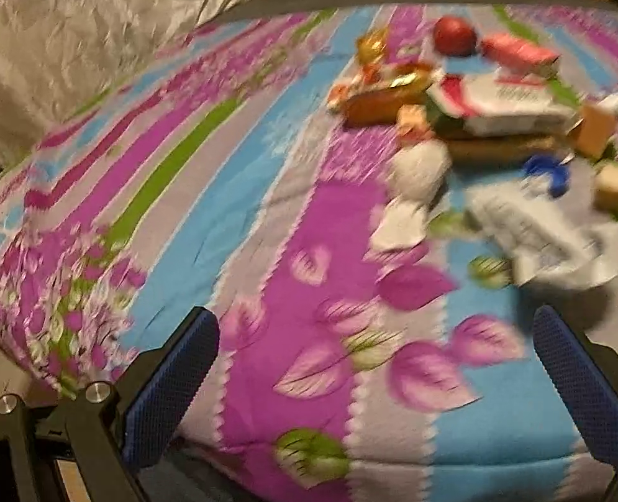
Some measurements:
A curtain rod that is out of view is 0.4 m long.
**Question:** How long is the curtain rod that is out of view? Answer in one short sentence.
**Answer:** The curtain rod is 0.4 m long.

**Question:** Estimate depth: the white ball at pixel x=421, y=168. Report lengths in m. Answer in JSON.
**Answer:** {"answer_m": 0.277}

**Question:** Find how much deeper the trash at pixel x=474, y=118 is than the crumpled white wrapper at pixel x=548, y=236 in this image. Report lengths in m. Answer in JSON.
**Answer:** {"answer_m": 0.077}

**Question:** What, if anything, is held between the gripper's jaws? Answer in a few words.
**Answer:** Nothing at all

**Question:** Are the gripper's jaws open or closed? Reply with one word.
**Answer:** Open

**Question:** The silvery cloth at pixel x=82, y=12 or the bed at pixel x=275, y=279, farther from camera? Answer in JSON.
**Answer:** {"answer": "silvery cloth"}

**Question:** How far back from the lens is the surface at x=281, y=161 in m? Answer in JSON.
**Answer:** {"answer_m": 0.371}

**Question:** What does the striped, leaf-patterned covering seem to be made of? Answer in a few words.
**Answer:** Printed fabric

